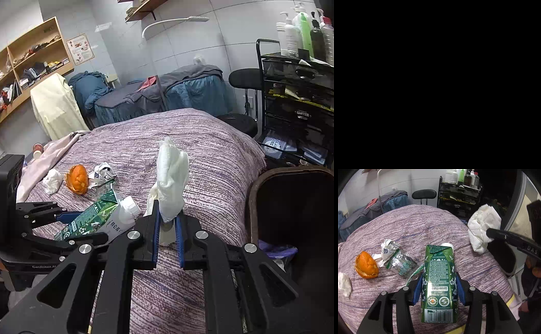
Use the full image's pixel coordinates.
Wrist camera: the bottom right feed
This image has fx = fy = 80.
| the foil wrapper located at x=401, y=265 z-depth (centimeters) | 16 |
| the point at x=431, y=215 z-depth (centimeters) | 22 |
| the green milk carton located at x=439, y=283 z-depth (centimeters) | 9 |
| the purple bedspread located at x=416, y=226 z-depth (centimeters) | 20 |
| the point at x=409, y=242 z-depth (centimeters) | 19 |
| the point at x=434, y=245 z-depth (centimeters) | 13 |
